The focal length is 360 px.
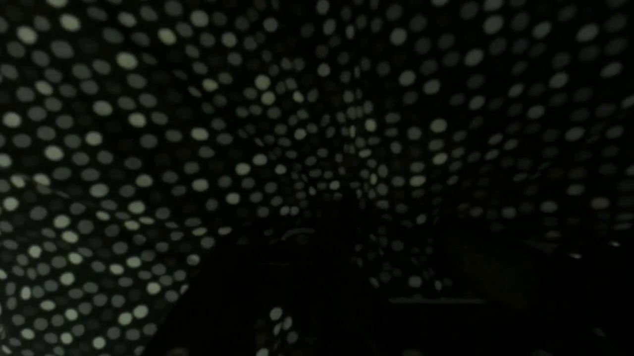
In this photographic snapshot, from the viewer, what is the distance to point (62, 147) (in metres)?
0.118

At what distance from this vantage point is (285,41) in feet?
0.385

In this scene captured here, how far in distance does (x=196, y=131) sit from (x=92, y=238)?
5.6 centimetres

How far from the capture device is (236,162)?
0.415ft

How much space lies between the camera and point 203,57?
0.380ft

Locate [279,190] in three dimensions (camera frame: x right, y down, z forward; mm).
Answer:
(-15, 4, 132)

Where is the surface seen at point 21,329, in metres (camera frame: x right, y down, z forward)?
(-0.109, 0.055, 0.132)

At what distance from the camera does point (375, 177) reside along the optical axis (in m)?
0.132

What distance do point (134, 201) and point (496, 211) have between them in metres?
0.128

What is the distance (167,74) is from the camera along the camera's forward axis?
117mm

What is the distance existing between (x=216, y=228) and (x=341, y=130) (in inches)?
2.26

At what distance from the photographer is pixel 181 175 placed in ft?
0.411

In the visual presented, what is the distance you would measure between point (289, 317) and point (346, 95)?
76 mm

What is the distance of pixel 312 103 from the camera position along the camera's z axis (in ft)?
0.409

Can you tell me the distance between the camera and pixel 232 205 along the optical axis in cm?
13.0

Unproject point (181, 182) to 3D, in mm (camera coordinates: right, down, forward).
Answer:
(-48, 1, 126)

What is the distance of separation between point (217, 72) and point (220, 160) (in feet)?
0.096

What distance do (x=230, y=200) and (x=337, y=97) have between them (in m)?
0.053
